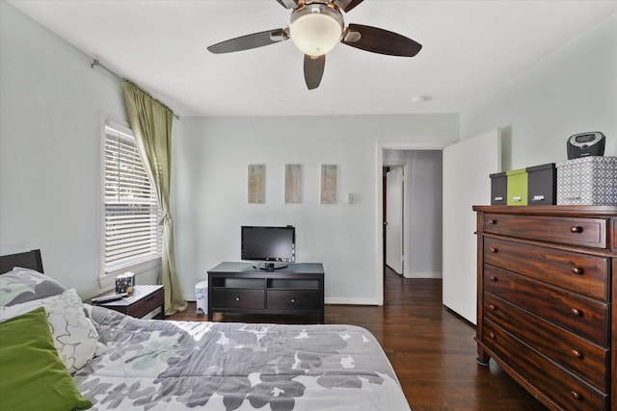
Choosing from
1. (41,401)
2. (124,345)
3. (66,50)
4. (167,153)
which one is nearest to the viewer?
(41,401)

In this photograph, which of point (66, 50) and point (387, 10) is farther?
point (66, 50)

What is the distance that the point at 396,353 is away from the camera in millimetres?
2455

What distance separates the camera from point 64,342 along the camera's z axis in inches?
46.7

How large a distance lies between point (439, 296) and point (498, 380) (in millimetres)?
1909

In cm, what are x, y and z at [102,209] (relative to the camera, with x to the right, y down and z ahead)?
(-182, 3, 242)

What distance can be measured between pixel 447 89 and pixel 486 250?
169 cm

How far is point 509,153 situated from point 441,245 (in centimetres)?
268

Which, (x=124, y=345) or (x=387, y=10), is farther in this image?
(x=387, y=10)

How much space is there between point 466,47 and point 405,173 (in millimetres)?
3171

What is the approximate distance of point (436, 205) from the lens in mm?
5023

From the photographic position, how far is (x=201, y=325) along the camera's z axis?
165cm

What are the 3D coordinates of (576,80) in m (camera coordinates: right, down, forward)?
(1.96, -0.92, 2.00)

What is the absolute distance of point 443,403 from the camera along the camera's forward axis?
1.86 meters

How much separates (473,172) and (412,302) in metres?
1.87

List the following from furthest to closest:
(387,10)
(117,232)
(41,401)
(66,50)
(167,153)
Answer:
(167,153) → (117,232) → (66,50) → (387,10) → (41,401)

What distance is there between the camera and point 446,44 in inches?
79.9

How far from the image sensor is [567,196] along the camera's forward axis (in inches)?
64.4

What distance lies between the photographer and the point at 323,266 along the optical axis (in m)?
3.57

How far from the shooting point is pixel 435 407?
182 cm

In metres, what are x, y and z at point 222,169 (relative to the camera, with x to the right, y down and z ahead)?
(-1.16, -0.48, 3.69)

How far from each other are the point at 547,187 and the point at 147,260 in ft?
12.0

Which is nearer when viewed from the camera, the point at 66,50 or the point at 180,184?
the point at 66,50
